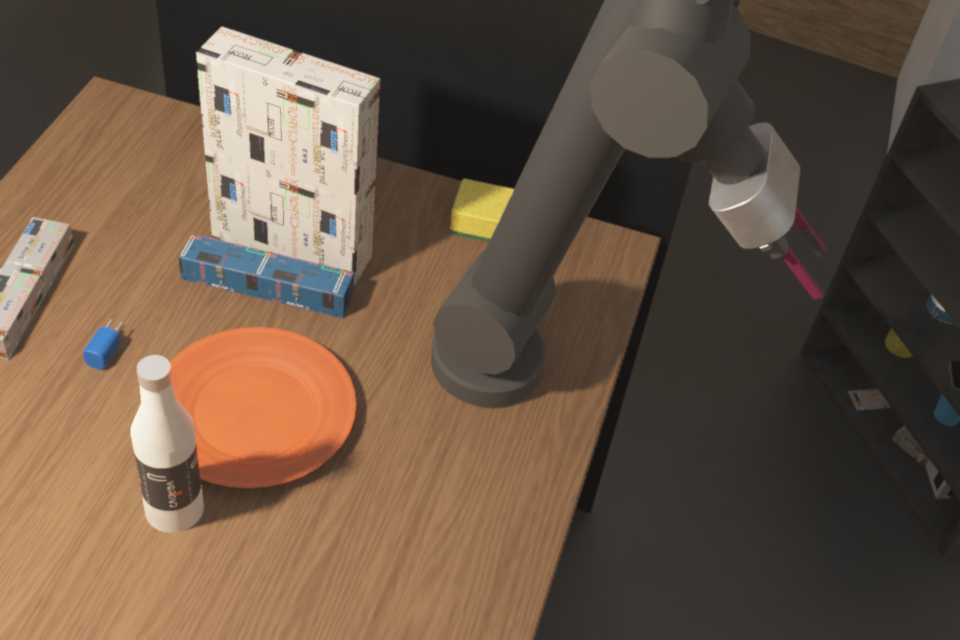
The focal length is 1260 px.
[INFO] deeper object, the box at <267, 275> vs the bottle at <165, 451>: The box
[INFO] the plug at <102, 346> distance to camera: 1.4 metres
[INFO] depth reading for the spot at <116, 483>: 1.3 metres
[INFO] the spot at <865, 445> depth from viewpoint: 2.7 metres
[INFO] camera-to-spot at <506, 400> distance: 1.4 metres
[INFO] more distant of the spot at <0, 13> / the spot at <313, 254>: The spot at <0, 13>
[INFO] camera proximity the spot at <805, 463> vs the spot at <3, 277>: The spot at <3, 277>
